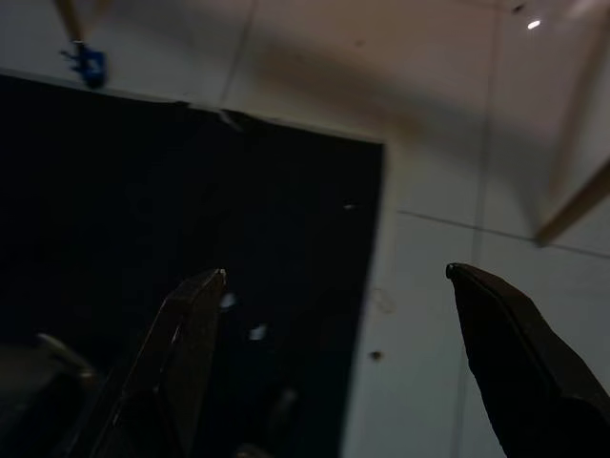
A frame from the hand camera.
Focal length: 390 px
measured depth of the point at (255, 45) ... 96 centimeters
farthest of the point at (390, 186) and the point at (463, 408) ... the point at (390, 186)
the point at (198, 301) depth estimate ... 9 centimeters
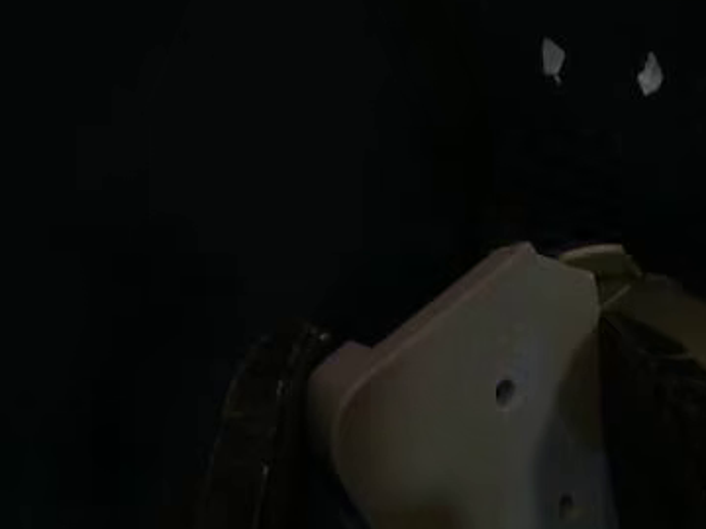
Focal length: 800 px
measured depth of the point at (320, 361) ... 10 centimeters
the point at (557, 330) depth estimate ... 10 centimeters
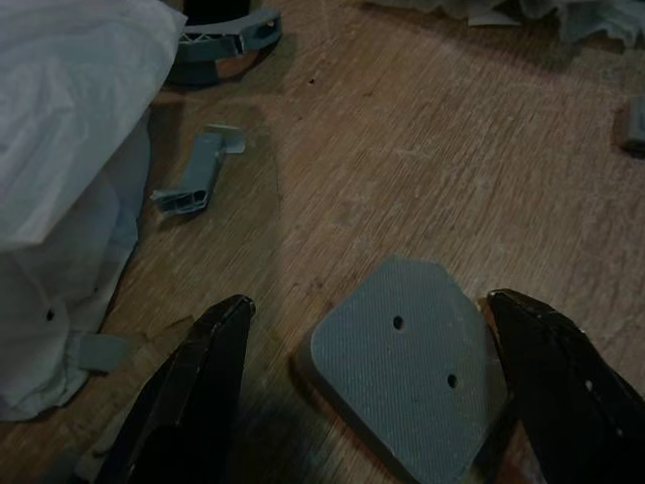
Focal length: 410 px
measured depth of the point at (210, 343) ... 8 centimeters
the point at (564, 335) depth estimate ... 8 centimeters
